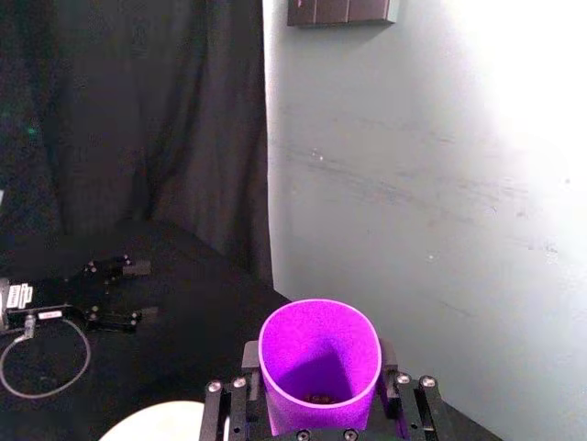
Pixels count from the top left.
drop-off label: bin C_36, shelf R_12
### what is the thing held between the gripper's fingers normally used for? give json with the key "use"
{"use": "holding drinks or small items"}

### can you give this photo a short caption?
robot gripper holding a purple cup

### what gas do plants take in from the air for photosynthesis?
carbon dioxide

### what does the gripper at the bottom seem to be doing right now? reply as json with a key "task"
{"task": "holding a cup, maybe to move it or pour from it"}

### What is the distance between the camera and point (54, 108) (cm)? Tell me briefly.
It's 71.6 centimeters away.

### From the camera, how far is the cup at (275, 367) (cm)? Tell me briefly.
16.3 centimeters from the camera.

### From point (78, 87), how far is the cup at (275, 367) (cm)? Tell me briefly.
Close to 78.8 centimeters.

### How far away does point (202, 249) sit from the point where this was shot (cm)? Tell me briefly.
It's roughly 78.5 centimeters from the lens.

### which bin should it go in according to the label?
C_36

